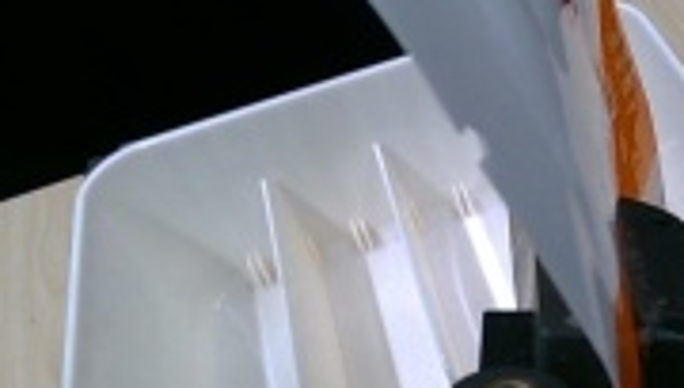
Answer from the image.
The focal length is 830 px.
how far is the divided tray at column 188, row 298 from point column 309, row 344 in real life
73 millimetres
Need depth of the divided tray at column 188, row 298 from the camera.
385 millimetres
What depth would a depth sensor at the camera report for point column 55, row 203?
505 millimetres
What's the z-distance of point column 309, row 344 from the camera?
338 millimetres
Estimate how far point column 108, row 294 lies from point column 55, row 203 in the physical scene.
196 millimetres
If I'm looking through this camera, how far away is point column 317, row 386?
322 millimetres
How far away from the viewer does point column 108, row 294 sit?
325 millimetres
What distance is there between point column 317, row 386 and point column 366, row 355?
41 millimetres
